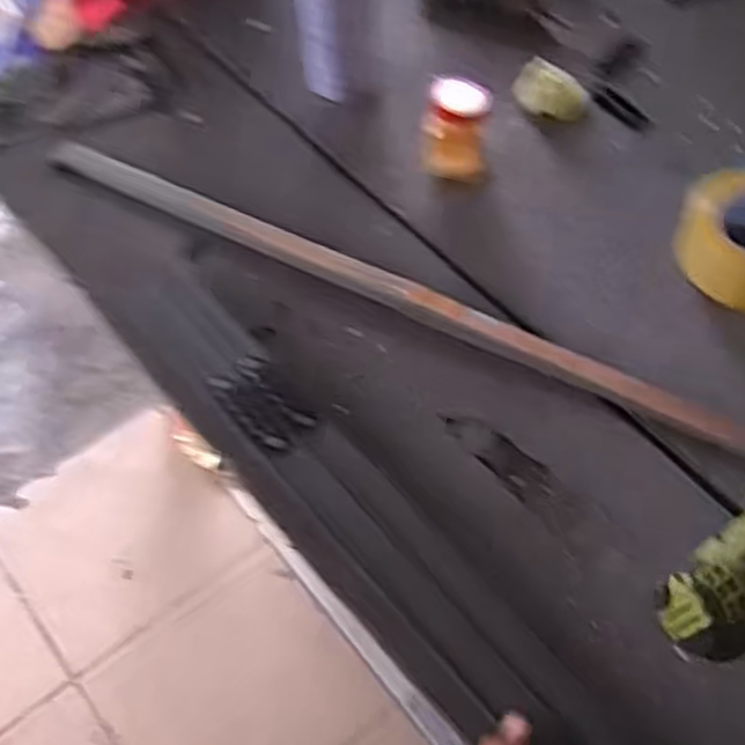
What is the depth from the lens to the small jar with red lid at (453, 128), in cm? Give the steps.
Opposite edges: (459, 76), (450, 180)
Physical size parallel to the image plane ≈ 9.4 cm
Apparent size = sqrt((459 - 450)^2 + (180 - 76)^2) = 104 px
Focal length ≈ 890 px
Depth = focal length * physical size / apparent size = 890 * 9.4 / 104 = 80.4 cm
